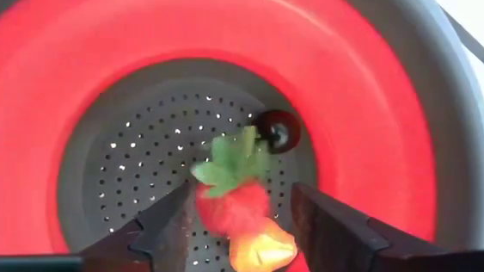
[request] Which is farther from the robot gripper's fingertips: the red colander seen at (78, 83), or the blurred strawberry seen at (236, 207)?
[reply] the red colander
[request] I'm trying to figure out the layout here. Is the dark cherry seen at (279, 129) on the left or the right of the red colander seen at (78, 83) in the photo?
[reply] right
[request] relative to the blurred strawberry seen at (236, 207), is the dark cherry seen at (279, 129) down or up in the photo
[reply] up
